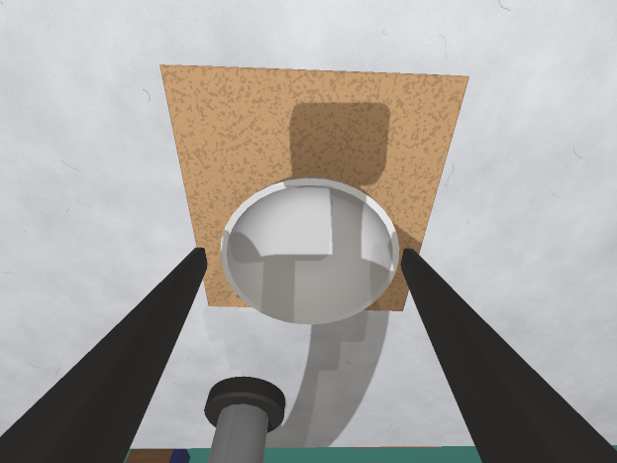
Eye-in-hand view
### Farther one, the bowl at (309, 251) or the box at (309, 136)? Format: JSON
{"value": "bowl"}

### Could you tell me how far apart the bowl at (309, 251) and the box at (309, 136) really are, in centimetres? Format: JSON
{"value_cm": 6.3}

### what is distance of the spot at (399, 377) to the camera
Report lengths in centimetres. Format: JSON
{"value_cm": 30.7}

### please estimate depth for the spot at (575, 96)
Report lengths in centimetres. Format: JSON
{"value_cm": 16.6}

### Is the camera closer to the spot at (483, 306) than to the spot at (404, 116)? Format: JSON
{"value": false}

